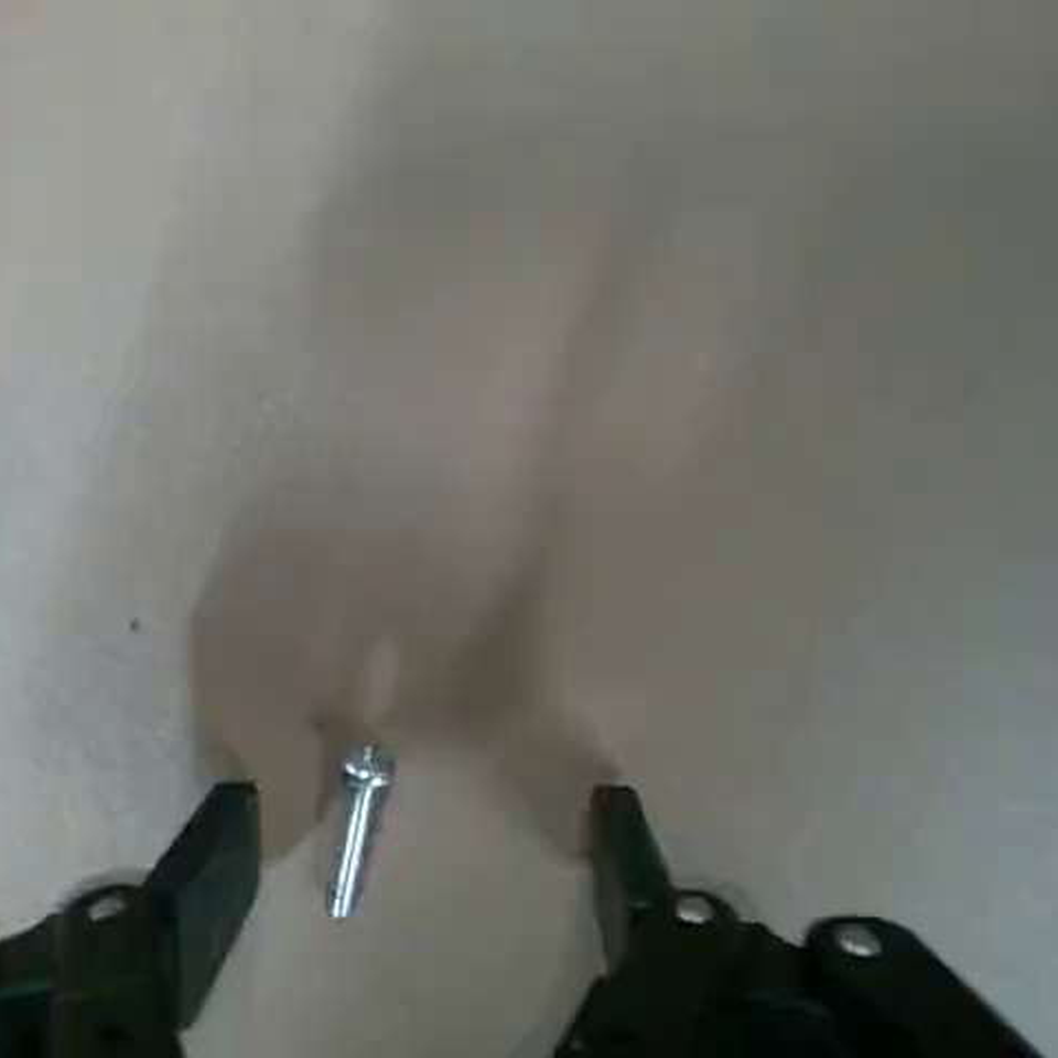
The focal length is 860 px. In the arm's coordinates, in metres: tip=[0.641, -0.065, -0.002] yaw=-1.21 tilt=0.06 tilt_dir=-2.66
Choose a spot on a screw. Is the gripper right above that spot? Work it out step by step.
Screw: pixel (355, 827)
Spot straight below the gripper: (428, 818)
Error right in the picture ≈ -0.013 m
Error up in the picture ≈ 0.000 m
Picture right, in the arm's axes = (cos(yaw), sin(yaw)) = (cos(-1.21), sin(-1.21)) = (0.353, -0.936)
Picture up, in the arm's axes = (-sin(yaw), cos(yaw)) = (0.936, 0.353)
Move = error right × picture right + error up × picture up = -0.013 × (0.353, -0.936) + 0.000 × (0.936, 0.353) = (-0.005, 0.012) m
Target = tip + move = (0.641, -0.065) + (-0.005, 0.012) = (0.636, -0.053) m
Distance to move = √((-0.005)² + 0.012²) = 0.013 m
Lined up (within 0.02 m)? 0.013 < 0.02, so yes
